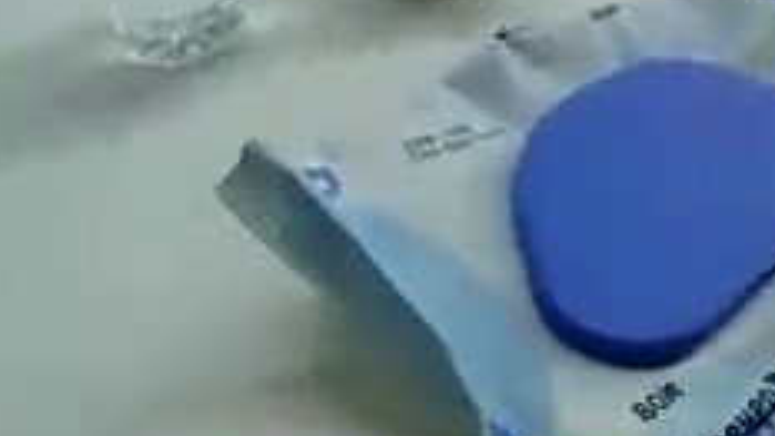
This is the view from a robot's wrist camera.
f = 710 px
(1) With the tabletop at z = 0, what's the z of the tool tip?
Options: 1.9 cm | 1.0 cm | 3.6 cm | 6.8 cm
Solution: 3.6 cm
